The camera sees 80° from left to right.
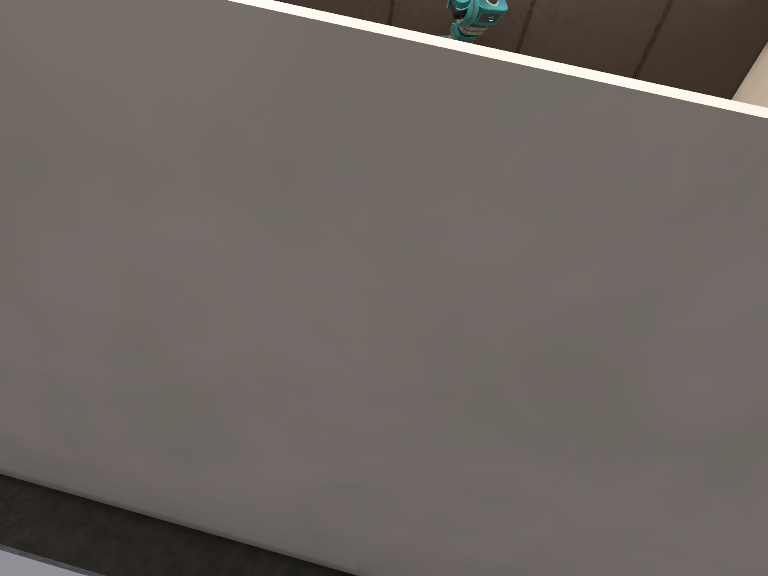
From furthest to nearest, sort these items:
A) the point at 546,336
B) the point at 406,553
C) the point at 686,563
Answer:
1. the point at 406,553
2. the point at 686,563
3. the point at 546,336

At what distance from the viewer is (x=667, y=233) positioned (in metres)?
0.465

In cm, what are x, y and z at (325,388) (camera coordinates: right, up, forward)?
(-9.3, -16.0, 73.4)

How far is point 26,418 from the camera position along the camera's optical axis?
1.012 metres

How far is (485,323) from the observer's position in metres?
0.585

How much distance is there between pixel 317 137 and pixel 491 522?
789 mm

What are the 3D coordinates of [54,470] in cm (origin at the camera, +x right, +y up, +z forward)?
(-83.3, -46.2, 116.3)

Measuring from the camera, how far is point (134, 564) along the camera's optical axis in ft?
3.741

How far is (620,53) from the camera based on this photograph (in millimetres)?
3024

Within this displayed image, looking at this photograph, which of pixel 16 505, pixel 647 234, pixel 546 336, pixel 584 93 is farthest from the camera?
pixel 16 505

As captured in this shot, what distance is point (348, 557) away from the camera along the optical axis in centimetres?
113.5

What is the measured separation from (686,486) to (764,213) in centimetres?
47.6

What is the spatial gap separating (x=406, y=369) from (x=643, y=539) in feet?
1.856

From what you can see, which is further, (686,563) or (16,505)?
(16,505)

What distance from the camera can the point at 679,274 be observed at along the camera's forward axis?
0.490 metres

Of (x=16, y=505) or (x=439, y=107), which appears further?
(x=16, y=505)

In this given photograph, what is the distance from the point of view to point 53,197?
597 millimetres

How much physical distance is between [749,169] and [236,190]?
515 mm

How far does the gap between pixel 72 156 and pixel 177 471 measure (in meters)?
0.745

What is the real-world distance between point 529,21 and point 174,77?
3195mm

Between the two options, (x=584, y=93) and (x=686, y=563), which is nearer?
(x=584, y=93)

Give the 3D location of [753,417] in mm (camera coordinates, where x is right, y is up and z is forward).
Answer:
(477, -167, 593)

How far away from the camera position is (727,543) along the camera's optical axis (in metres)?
0.779
